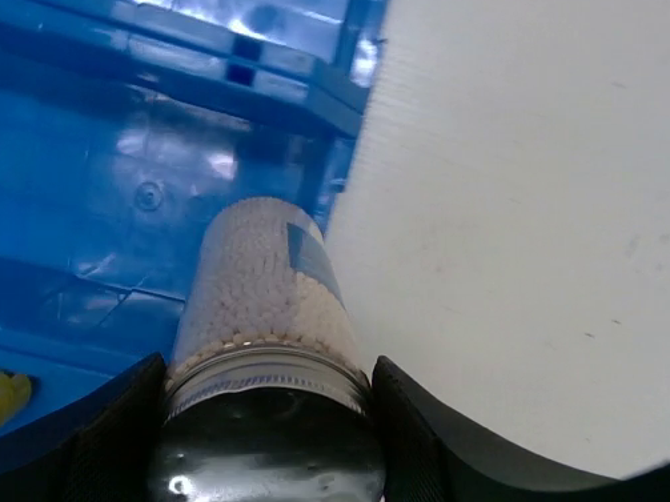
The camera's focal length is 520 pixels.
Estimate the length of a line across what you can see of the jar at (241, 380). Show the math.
True span ≈ 4.9 cm
Edges: (169, 368), (368, 401)
Span in the image = √((368 - 169)² + (401 - 368)²) = 202 px
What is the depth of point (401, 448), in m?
0.110
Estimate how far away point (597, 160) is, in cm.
35.1
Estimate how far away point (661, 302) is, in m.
0.380
